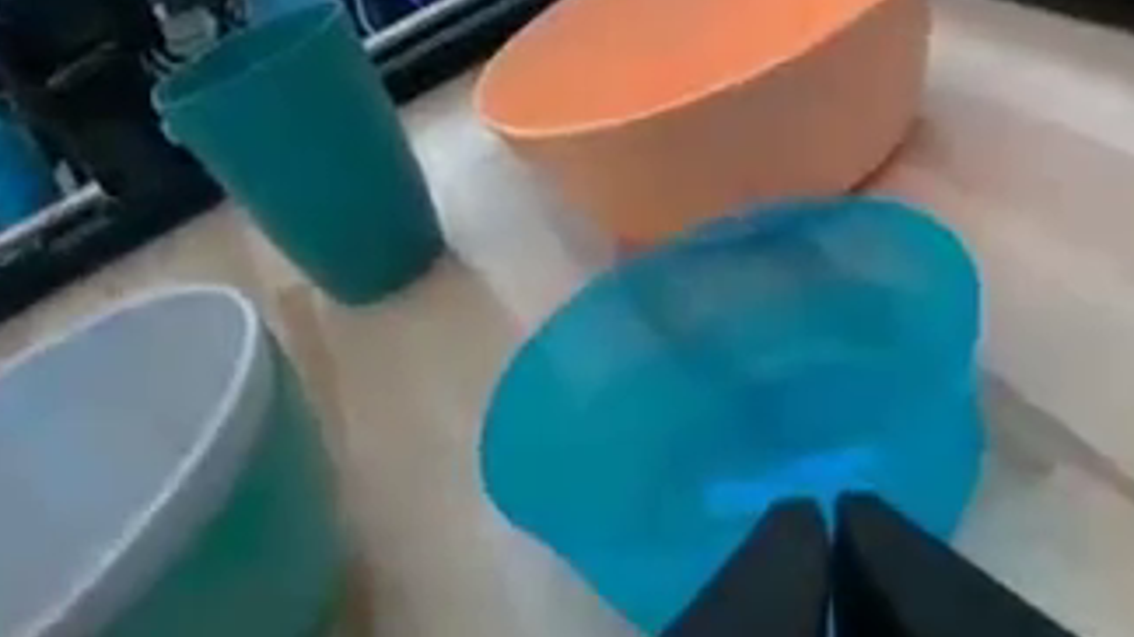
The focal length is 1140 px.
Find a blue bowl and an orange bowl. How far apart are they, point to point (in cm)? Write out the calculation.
Blue bowl: pixel (750, 376), depth: about 31.1 cm
Orange bowl: pixel (789, 99), depth: about 33.1 cm
Gap across the image: about 8.1 cm
Depth gap = 33.1 - 31.1 = 2.0 cm
Straight-line distance = sqrt(gap across the image^2 + depth gap^2) = sqrt(8.1^2 + 2.0^2) = 8.3 cm
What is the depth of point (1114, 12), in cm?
40.9
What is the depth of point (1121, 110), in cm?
35.5
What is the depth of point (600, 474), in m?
0.28
